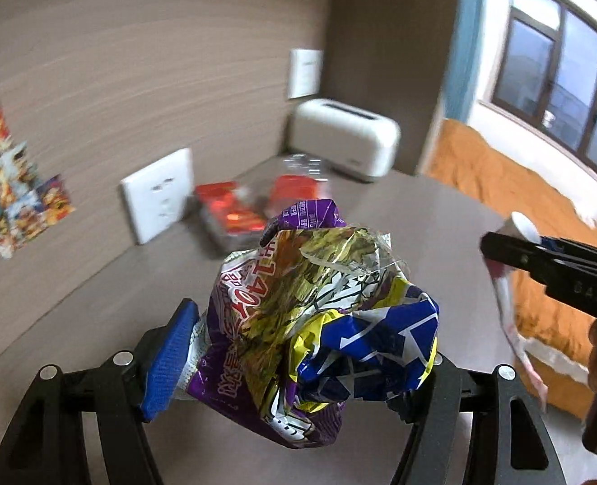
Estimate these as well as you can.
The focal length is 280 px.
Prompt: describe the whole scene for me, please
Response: a black gripper with a blue pad is holding a crumpled shiny wrapper above a grey surface. behind it are a couple of red and clear packages, a white rounded box and white wall plates on a wood-look wall. off to the right there's another black gripper, something covered in orange fabric and a window.

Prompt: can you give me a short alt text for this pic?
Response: a black gripper holds a crumpled, colorful plastic wrapper over a grey counter in a room with an orange-covered bed.

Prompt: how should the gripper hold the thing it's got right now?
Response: gently but firmly, so the crinkly plastic doesn't slip

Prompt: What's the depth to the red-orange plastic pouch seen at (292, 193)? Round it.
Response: Around 31 centimetres.

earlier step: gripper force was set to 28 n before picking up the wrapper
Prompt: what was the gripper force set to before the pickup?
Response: 28 n

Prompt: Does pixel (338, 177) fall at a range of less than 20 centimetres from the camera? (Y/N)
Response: N.

